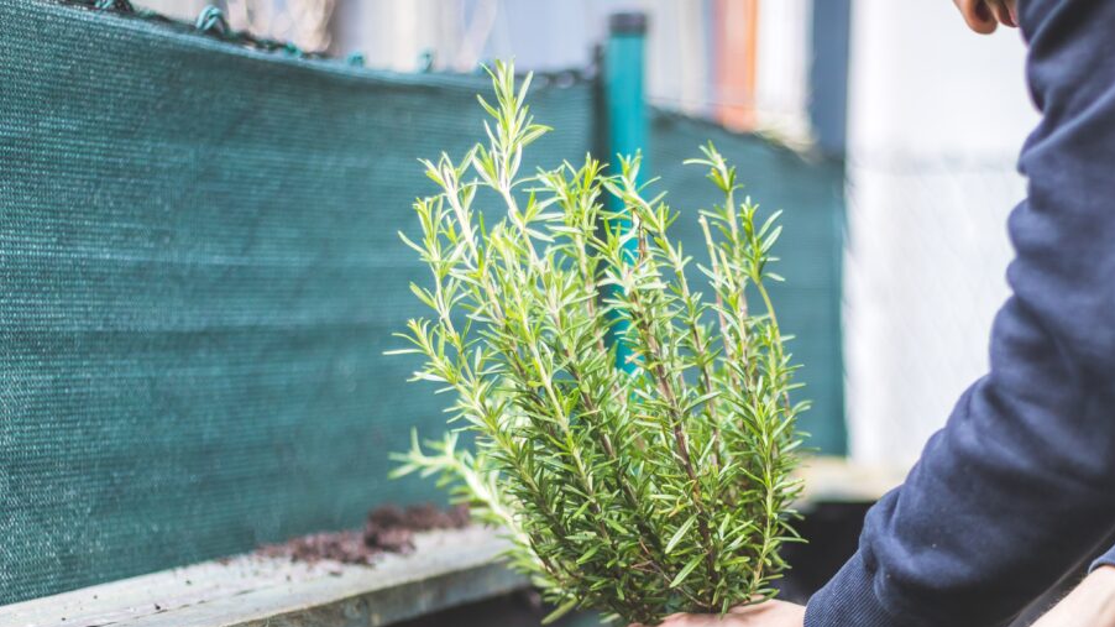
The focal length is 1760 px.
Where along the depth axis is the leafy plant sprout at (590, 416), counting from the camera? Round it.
I'd estimate 90 centimetres.
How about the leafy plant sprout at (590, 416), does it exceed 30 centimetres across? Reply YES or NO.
NO
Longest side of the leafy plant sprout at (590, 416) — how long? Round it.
I'd guess 30 centimetres.
